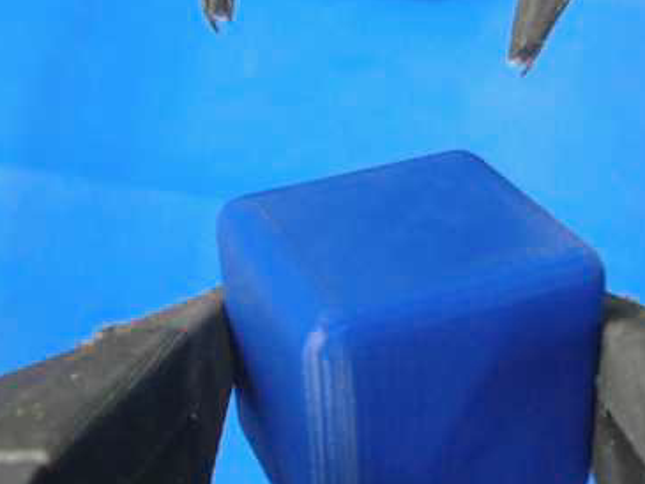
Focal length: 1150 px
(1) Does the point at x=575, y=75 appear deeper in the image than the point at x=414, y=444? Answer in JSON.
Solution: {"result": true}
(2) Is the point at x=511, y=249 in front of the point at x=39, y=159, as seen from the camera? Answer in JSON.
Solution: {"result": true}
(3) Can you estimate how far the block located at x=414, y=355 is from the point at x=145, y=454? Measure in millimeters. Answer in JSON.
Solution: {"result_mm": 31}
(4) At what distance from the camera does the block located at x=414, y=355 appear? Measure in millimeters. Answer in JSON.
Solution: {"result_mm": 128}
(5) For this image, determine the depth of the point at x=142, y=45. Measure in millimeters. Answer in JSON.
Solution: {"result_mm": 582}
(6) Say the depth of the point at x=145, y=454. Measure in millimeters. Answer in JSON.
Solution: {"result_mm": 123}
